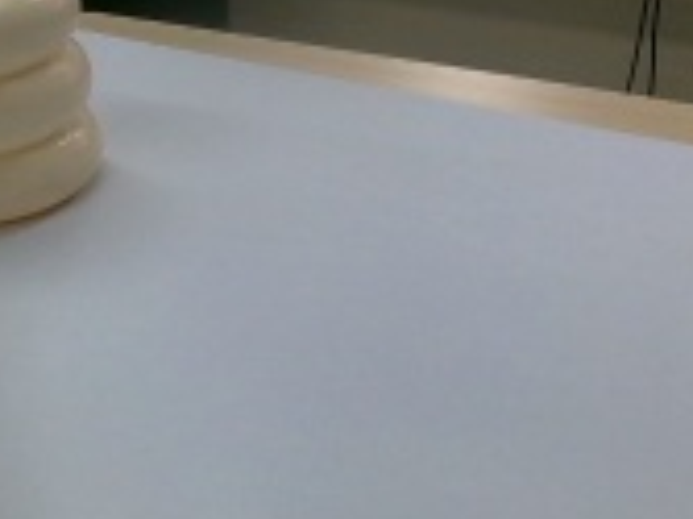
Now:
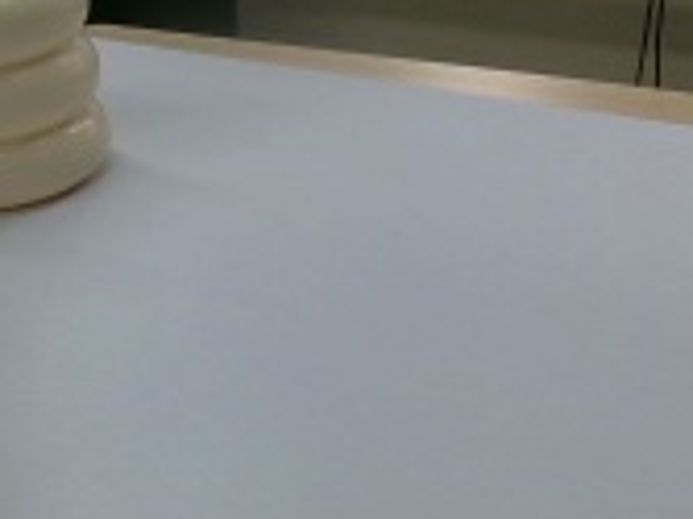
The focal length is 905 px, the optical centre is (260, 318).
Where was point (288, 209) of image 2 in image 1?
[284, 229]
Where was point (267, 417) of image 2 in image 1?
[264, 465]
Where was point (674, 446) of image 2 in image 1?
[683, 506]
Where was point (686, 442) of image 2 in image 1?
out of view
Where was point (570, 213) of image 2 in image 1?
[574, 240]
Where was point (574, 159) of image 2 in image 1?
[578, 180]
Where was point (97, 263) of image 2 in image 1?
[88, 286]
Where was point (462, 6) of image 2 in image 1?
out of view
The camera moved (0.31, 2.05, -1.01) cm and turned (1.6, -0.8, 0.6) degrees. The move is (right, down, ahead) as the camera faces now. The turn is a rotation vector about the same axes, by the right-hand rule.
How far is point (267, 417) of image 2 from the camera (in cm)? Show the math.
Match in image 1: (264, 465)
Lens distortion: small
With the camera's turn undone = (264, 465) rotated by (-1.6, 0.8, -0.6) degrees = (278, 491)
Shift in y = 491 - 417 = 74 px
Pixels from centre = 491 - 318 = 173 px
Depth = (focal length × move down - pixels from centre × move ahead) / shift = (905 × 2.05 - 173 × (-1.01)) / 74 = (1855.25 - (-174.73)) / 74 = 2029.98 / 74 = 27.4 cm
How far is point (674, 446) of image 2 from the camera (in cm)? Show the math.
Match in image 1: (683, 506)
Lens distortion: small
With the camera's turn undone = (683, 506) rotated by (-1.6, 0.8, -0.6) degrees = (703, 529)
Shift in y = 529 - 446 = 83 px
Pixels from centre = 529 - 318 = 211 px
Depth = (focal length × move down - pixels from centre × move ahead) / shift = (905 × 2.05 - 211 × (-1.01)) / 83 = (1855.25 - (-213.11)) / 83 = 2068.36 / 83 = 24.9 cm
